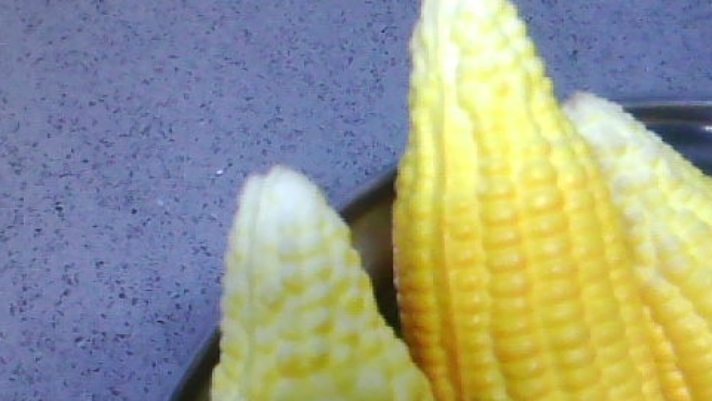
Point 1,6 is 0.0 cm above the countertop.
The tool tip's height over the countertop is 14.3 cm.
